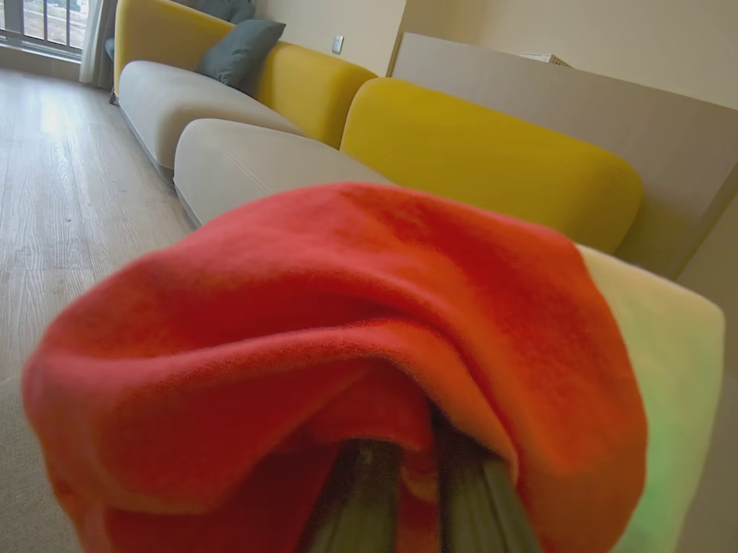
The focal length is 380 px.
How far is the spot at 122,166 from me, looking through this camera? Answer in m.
Roughly 1.65 m.
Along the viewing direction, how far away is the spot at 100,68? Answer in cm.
The depth is 274 cm.
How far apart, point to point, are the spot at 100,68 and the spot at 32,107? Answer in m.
Estimated: 0.95 m.
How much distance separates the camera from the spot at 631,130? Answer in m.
Depth: 0.96 m.
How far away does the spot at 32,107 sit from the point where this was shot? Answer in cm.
Looks like 201 cm.
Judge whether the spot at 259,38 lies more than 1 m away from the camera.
yep
